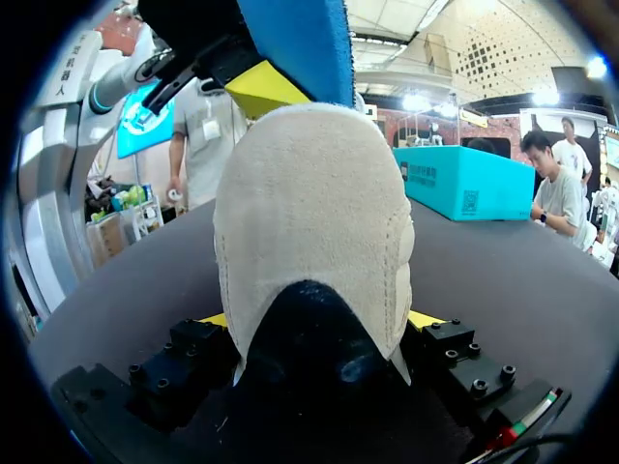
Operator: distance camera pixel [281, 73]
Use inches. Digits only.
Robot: 2.3
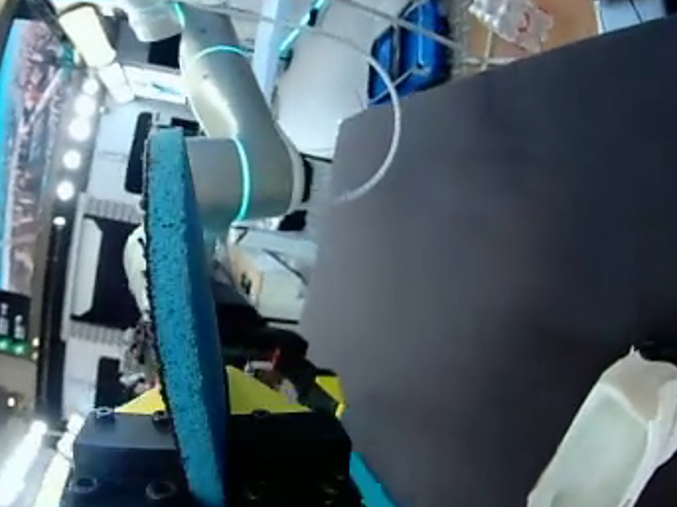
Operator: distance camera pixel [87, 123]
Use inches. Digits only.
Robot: 213.7
